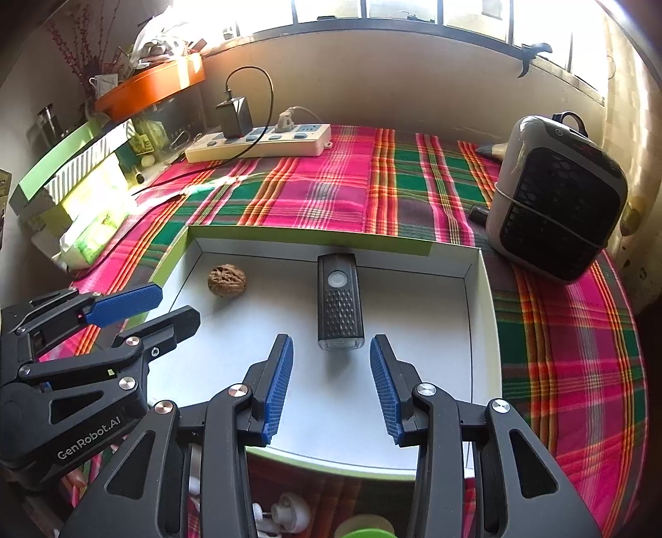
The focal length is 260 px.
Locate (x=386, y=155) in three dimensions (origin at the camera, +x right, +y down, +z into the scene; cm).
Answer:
(8.0, -17.0, 32.1)

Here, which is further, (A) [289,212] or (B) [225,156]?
(B) [225,156]

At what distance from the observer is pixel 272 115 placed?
46.8 cm

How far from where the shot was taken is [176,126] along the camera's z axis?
16.32 inches

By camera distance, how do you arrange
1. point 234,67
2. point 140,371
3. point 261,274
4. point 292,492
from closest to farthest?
point 140,371
point 292,492
point 261,274
point 234,67

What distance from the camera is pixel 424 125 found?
411 millimetres

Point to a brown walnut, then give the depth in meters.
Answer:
(226, 281), 0.174 meters

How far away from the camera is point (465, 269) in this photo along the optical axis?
0.175 meters

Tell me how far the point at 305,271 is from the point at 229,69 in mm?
534

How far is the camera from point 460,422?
0.214ft

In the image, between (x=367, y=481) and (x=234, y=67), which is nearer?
(x=367, y=481)

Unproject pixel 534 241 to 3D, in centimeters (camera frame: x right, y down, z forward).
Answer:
(16.7, -2.9, 15.6)

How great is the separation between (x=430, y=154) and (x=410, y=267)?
23.8 centimetres

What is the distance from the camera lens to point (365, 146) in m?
0.343

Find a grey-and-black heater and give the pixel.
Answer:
(558, 198)

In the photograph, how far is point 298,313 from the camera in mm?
178

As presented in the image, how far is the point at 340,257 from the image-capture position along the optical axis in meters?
0.176

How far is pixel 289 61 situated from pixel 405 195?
400 mm

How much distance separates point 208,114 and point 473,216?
1.986 feet
